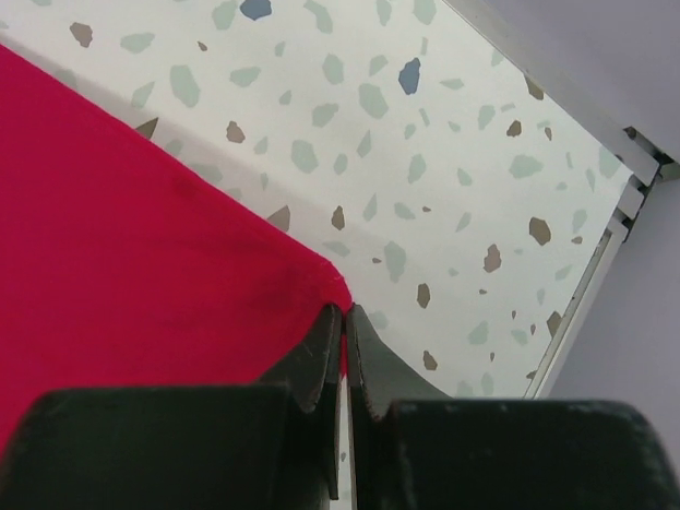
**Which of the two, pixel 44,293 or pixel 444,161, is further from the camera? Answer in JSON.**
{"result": "pixel 444,161"}

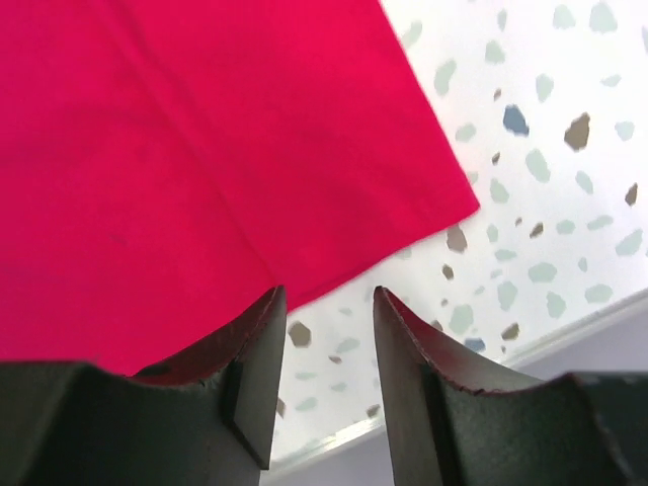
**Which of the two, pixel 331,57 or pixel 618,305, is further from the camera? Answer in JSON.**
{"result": "pixel 618,305"}

